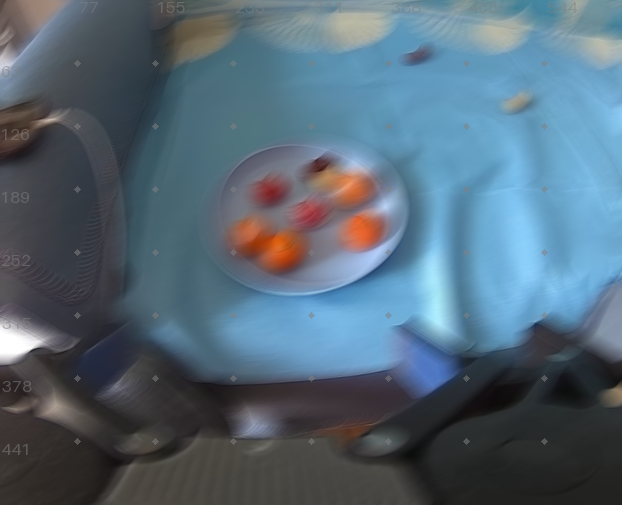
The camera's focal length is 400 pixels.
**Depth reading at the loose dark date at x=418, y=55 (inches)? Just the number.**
22.9

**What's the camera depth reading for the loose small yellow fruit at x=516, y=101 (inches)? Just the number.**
20.6

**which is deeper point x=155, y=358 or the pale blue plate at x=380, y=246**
pale blue plate at x=380, y=246

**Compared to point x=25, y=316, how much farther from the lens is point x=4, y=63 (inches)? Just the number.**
13.7

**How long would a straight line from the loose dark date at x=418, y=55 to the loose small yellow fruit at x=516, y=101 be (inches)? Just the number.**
7.0

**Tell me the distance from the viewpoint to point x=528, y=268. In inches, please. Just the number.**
15.3

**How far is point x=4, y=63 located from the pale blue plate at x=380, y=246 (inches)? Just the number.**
33.5

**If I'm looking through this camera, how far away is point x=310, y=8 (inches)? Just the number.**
25.9

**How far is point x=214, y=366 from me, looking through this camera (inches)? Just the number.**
13.6

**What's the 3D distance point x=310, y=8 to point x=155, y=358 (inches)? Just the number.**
26.2

